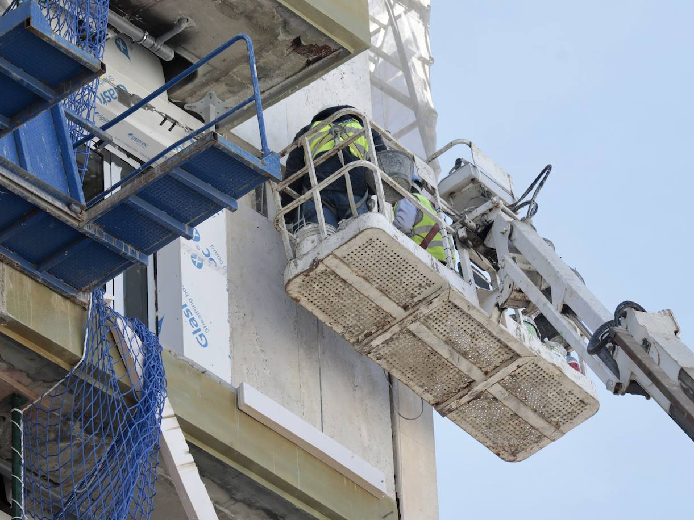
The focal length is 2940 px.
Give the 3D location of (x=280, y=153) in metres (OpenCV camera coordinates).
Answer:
(-0.60, -0.97, 26.78)

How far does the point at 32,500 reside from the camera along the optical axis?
63.6 ft

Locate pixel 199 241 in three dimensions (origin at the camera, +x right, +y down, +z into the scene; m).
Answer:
(-1.26, -0.16, 25.13)

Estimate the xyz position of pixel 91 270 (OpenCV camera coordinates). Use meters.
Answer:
(-1.58, 0.07, 18.29)

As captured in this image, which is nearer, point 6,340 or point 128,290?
point 6,340

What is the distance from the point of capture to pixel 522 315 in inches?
1114

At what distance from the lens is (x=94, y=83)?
74.4 ft

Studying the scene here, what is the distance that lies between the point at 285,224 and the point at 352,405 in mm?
1947

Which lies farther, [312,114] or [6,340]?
[312,114]

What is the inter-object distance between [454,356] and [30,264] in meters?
8.61

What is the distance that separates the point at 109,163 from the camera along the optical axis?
24.7 meters

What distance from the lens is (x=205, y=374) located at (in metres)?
21.5

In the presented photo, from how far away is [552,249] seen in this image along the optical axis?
2609cm

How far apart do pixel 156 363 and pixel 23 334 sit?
1.65 metres

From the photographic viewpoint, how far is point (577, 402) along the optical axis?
27163mm

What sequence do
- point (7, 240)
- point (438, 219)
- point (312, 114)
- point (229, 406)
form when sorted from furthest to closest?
point (312, 114), point (438, 219), point (229, 406), point (7, 240)

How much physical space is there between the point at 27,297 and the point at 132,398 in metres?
1.40

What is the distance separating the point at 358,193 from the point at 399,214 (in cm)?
73

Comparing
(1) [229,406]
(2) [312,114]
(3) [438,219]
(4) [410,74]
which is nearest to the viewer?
(1) [229,406]

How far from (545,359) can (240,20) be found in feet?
13.3

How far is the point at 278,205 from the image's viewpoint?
86.0 feet

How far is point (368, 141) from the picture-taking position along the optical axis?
2564 centimetres
